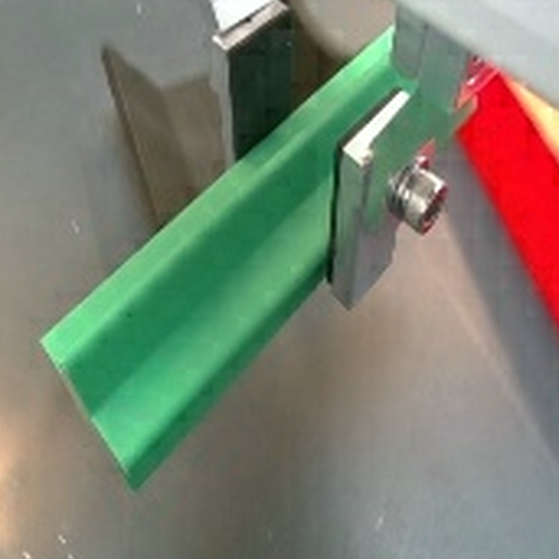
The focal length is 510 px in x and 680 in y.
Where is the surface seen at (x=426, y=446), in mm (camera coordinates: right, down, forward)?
(63, 53, 214)

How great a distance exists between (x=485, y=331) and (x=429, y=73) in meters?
0.151

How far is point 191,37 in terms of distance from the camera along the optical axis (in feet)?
1.210

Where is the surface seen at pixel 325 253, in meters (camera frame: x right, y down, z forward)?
(0.012, -0.005, 0.139)

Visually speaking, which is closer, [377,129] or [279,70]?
[377,129]

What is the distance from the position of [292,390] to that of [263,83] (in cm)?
11.8

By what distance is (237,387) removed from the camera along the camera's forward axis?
0.753 ft

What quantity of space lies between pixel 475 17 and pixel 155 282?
78 millimetres

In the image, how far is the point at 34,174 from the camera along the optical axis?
30.0 centimetres

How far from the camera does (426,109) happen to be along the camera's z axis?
119 mm

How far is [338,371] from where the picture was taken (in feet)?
0.764

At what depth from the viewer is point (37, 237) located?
276mm

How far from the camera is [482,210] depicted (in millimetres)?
282

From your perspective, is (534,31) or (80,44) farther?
(80,44)

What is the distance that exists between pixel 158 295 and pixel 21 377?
14.8 centimetres

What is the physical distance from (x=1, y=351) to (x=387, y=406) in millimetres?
181

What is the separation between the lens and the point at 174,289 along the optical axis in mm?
123

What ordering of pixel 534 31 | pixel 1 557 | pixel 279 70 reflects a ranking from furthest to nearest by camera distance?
pixel 1 557 → pixel 279 70 → pixel 534 31

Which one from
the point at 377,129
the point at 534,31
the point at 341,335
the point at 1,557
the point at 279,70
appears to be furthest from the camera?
the point at 341,335

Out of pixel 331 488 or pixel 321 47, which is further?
pixel 321 47

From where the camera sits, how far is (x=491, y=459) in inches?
8.31

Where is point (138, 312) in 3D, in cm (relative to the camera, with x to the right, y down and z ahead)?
(-3.2, 0.6, 11.7)

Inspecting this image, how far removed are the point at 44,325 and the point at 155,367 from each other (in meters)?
0.152
